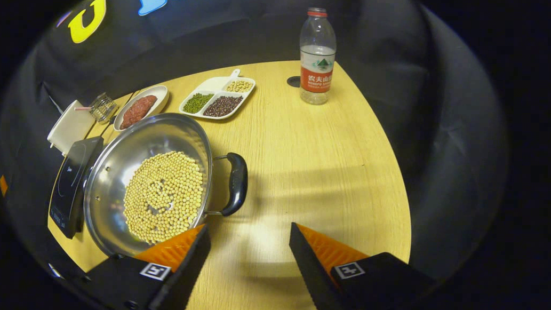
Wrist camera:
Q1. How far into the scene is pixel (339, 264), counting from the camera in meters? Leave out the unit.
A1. 0.077

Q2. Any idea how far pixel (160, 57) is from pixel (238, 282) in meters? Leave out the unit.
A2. 0.732

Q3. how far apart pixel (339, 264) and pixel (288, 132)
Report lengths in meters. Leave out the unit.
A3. 0.248

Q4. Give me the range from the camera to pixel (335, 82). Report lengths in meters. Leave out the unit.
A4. 0.378

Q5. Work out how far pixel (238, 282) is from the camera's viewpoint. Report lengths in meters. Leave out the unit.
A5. 0.157

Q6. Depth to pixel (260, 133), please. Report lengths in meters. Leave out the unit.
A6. 0.299

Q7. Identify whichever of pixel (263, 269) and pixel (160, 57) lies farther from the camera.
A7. pixel (160, 57)

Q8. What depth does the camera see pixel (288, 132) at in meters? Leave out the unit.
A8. 0.295

